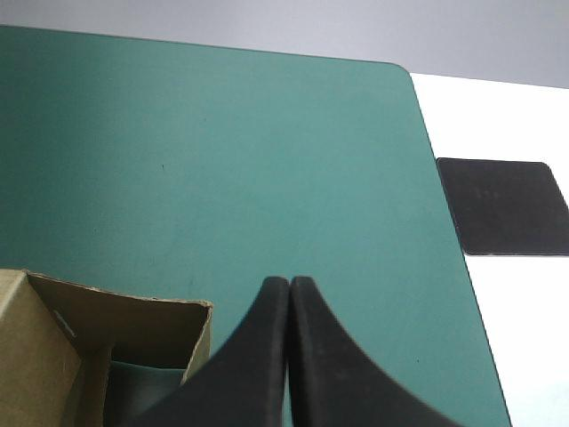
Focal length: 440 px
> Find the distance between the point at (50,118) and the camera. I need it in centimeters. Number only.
52.9
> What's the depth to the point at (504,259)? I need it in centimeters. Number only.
52.4
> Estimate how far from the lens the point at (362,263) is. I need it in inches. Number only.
19.1
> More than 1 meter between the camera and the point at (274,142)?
no
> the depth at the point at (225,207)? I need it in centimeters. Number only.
50.0
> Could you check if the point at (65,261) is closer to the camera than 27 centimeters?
no
